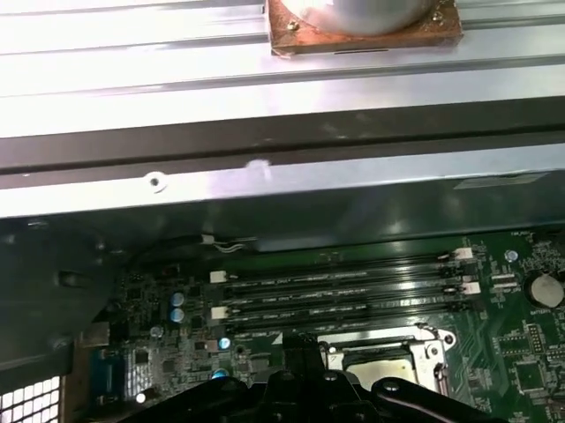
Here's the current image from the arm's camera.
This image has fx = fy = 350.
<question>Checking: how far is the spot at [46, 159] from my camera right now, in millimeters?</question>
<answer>approximately 77 millimeters</answer>
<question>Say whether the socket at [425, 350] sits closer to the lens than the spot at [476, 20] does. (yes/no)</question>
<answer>yes</answer>
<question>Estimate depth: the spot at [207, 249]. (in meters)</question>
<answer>approximately 0.204 meters</answer>
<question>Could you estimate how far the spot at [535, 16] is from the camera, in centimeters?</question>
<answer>approximately 29.2 centimeters</answer>
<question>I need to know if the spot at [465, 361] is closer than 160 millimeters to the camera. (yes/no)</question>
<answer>no</answer>
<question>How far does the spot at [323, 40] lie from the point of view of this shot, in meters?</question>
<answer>approximately 0.279 meters</answer>
